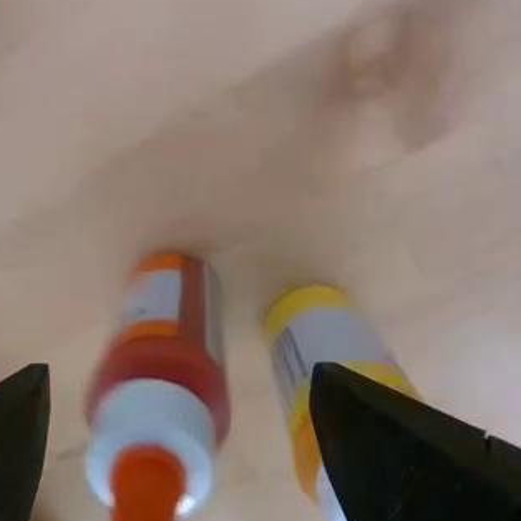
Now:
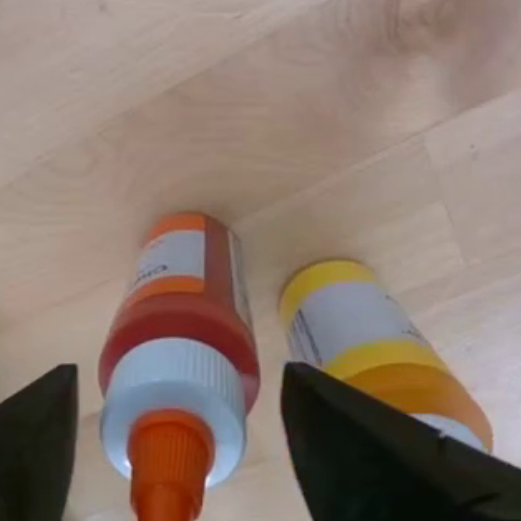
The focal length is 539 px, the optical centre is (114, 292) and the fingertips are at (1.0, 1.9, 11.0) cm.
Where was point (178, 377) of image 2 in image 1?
[154, 415]
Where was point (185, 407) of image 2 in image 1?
[160, 443]
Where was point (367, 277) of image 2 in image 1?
[342, 300]
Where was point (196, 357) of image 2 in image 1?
[170, 397]
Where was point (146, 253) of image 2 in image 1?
[129, 293]
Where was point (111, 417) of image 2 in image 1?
[96, 450]
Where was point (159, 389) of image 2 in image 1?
[137, 426]
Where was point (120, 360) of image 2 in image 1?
[104, 398]
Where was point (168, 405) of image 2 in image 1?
[145, 441]
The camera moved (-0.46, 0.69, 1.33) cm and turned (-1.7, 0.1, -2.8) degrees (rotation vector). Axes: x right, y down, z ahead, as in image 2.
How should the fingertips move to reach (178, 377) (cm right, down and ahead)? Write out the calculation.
Same point in image 1: (154, 415)
Lens distortion: small
Corrected for the turn = (154, 415) rotated by (1.7, -0.1, 2.8) degrees = (147, 400)
Parallax in x = 147 - 178 = -31 px
Pixels from centre = 147 - 114 = 33 px
Depth = (focal length × move right - pixels from centre × move ahead) / parallax = (539 × (-0.46) - 33 × 1.33) / (-31) = (-247.94 - 43.89) / (-31) = -291.83 / (-31) = 9.4 cm
Right of the camera = (x - centre x) × depth / focal length = (178 - 114) × 9.4 / 539 = 1.1 cm
Down from the camera = (y - centre y) × depth / focal length = (377 - 292) × 9.4 / 539 = 1.5 cm
Offset = (right, down, depth) - fingertips = (1.1, 1.5, 9.4) - (1.0, 1.9, 11.0) = (0.1, -0.4, -1.6) cm
Between the fingers? yes
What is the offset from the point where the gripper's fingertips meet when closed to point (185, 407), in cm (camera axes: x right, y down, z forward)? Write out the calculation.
Same point in image 1: (160, 443)
Lens distortion: small
Corrected for the turn = (160, 443) rotated by (1.7, -0.1, 2.8) degrees = (152, 428)
Parallax in x = 152 - 185 = -33 px
Pixels from centre = 152 - 114 = 38 px
Depth = (focal length × move right - pixels from centre × move ahead) / parallax = (539 × (-0.46) - 38 × 1.33) / (-33) = (-247.94 - 50.54) / (-33) = -298.48 / (-33) = 9.0 cm
Right of the camera = (x - centre x) × depth / focal length = (185 - 114) × 9.0 / 539 = 1.2 cm
Down from the camera = (y - centre y) × depth / focal length = (407 - 292) × 9.0 / 539 = 1.9 cm
Offset = (right, down, depth) - fingertips = (1.2, 1.9, 9.0) - (1.0, 1.9, 11.0) = (0.2, 0.0, -2.0) cm
Between the fingers? yes
